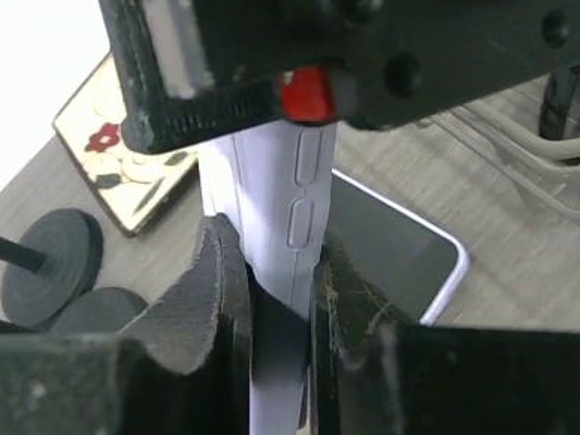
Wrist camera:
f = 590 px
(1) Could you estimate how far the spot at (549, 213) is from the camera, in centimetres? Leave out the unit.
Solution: 32.9
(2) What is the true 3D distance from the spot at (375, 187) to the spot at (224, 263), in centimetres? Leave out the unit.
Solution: 29.1
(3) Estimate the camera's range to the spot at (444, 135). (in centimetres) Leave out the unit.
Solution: 38.2
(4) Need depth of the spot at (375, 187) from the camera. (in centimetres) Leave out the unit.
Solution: 39.3
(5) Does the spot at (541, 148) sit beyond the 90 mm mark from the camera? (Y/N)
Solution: Y.
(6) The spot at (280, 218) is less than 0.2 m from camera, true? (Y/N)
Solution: Y.
